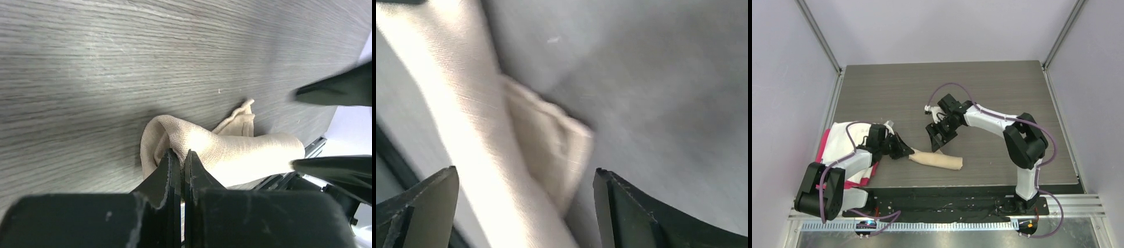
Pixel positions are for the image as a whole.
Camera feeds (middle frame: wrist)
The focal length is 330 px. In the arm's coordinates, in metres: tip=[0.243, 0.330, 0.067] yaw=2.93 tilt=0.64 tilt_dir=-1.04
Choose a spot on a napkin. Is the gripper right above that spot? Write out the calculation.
Napkin: at (473, 130)
Where the gripper would land: (565, 137)
Gap right in the image ≈ -0.043 m
Gap up in the image ≈ 0.008 m
Image right, in the arm's axes = (cos(yaw), sin(yaw)) = (cos(2.93), sin(2.93)) = (-0.978, 0.210)
Image up, in the arm's axes = (-sin(yaw), cos(yaw)) = (-0.210, -0.978)
Move = gap right × image right + gap up × image up = -0.043 × (-0.978, 0.210) + 0.008 × (-0.210, -0.978) = (0.040, -0.017) m
Goal = tip + move = (0.243, 0.330) + (0.040, -0.017) = (0.283, 0.313) m
Length of the move = √(0.040² + (-0.017)²) = 0.043 m
Lined up (within 0.02 m)? 0.043 ≥ 0.02, so no
